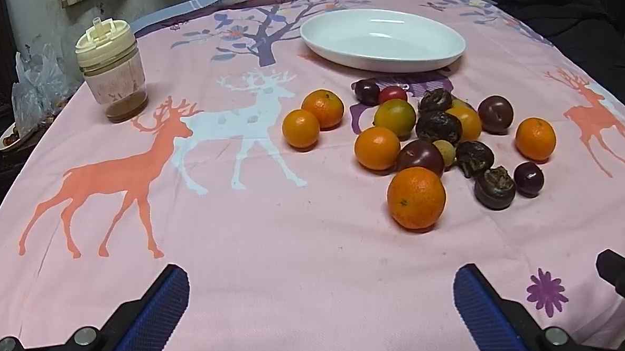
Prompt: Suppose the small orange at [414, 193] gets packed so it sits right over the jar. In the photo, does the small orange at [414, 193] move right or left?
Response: Left

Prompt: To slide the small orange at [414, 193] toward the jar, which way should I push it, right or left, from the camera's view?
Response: Left

